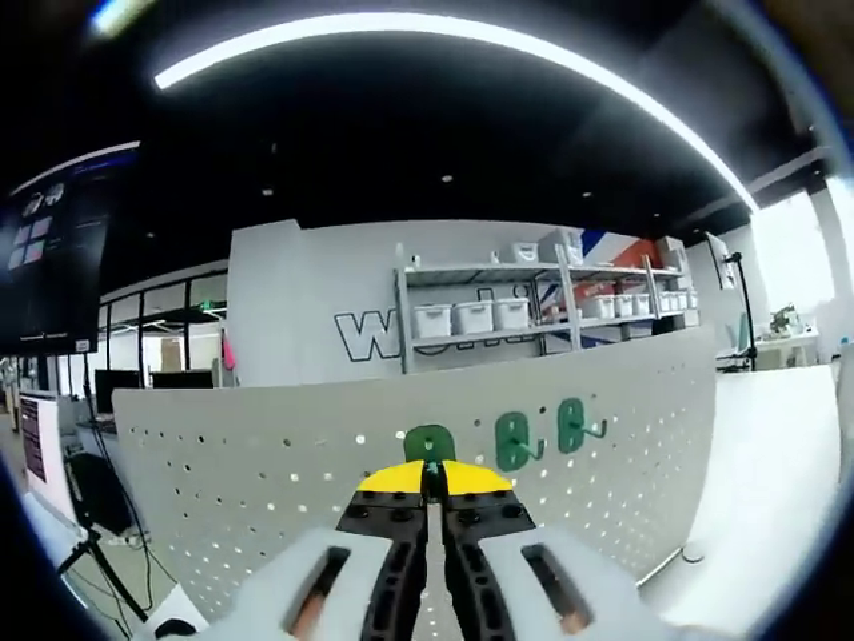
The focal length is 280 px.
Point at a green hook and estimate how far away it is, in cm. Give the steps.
Pixel: (429, 445)
Opposite edges: (403, 443), (454, 443)
Apparent size = 454 - 403 = 51 px
Real size ≈ 2.4 cm
Distance from the camera = focal length × real size / apparent size = 280 × 2.4 / 51 = 13.2 cm
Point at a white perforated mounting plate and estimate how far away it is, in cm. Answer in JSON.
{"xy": [267, 468], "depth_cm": 15.6}
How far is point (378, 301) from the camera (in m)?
2.717
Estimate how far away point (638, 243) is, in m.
3.560
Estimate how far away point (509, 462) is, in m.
0.180
